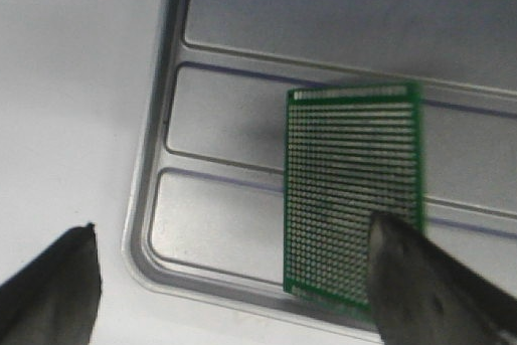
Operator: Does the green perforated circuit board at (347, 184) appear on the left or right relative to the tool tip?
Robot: Right.
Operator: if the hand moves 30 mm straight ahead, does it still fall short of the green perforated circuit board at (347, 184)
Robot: yes
